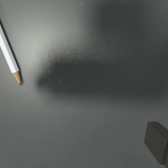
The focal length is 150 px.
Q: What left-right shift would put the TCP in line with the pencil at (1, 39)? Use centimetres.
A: 6.9 centimetres to the left
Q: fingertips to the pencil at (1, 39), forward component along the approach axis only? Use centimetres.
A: 7.4 centimetres
